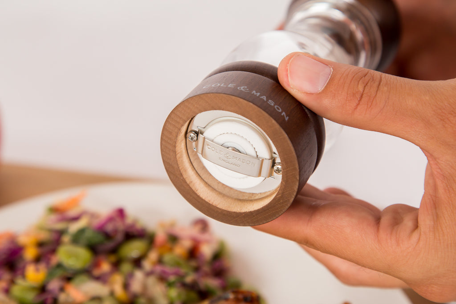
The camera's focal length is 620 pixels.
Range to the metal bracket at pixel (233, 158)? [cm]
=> 23.4cm
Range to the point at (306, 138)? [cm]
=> 22.8cm
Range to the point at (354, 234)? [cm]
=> 26.6cm
